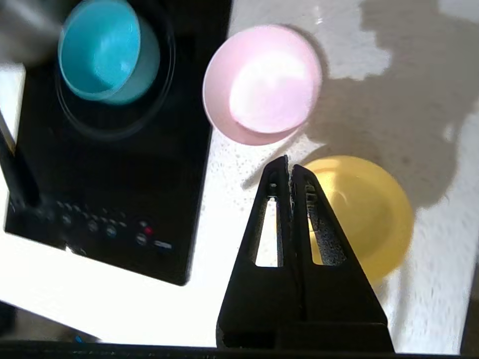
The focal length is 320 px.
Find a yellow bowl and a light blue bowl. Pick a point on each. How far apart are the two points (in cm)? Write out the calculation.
Yellow bowl: at (364, 214), depth: about 29.5 cm
Light blue bowl: at (103, 50), depth: about 41.6 cm
Difference in the image plane: about 35.9 cm
Depth difference = 41.6 - 29.5 = 12.1 cm
Total distance = sqrt(difference in the image plane^2 + depth difference^2) = sqrt(35.9^2 + 12.1^2) = 37.9 cm
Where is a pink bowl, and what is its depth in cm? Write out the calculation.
Pixel: (261, 85)
Edge pixels: (234, 141), (290, 28)
Apparent span = sqrt((290 - 234)^2 + (141 - 28)^2) = 126 px
True span: about 13.2 cm
Distance = focal length * true span / apparent span = 320 * 13.2 / 126 = 33.5 cm
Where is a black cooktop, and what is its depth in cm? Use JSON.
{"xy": [110, 175], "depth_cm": 41.9}
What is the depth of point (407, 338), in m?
0.314
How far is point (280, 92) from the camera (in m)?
0.354
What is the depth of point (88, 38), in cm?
40.7
